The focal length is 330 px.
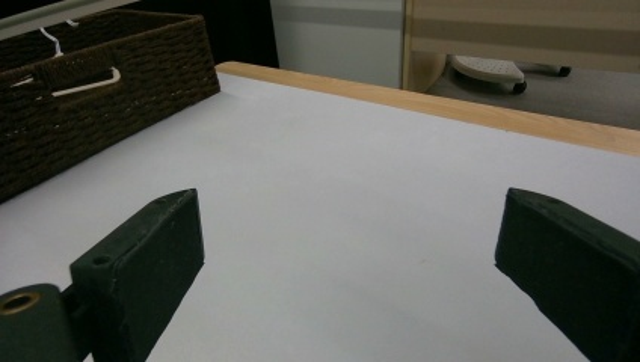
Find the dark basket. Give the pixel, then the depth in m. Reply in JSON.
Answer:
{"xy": [98, 128], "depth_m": 0.422}

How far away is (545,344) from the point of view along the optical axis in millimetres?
194

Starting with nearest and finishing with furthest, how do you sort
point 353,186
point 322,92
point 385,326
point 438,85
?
1. point 385,326
2. point 353,186
3. point 322,92
4. point 438,85

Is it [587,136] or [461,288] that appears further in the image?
[587,136]

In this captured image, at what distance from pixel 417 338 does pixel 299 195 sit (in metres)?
0.17

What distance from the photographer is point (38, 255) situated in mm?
299

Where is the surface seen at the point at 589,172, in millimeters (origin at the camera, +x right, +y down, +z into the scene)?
(253, -7, 305)

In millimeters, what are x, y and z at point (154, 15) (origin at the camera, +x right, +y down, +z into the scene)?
(-275, -276, 545)

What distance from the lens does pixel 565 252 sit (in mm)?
73

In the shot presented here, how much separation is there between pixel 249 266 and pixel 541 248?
0.22 meters

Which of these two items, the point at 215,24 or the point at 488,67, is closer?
the point at 215,24

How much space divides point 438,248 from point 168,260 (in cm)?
22.6

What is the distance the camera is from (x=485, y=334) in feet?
0.67

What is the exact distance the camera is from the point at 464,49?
52.23 inches

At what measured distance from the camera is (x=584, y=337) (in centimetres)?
7.0

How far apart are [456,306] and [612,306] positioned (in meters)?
0.17

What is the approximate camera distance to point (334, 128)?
41.6cm

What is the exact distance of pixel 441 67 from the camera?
6.139 ft
